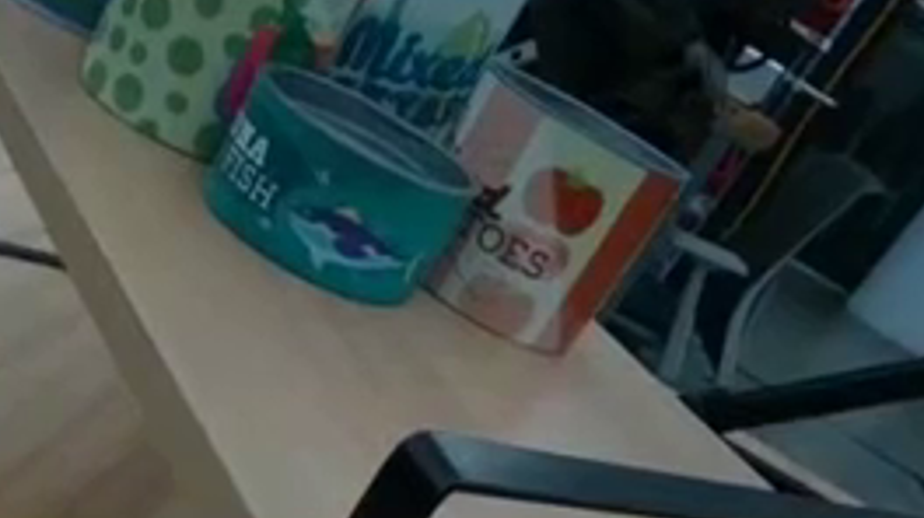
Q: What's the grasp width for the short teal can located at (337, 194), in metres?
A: about 0.058 metres
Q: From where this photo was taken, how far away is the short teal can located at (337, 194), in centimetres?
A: about 25.9 centimetres
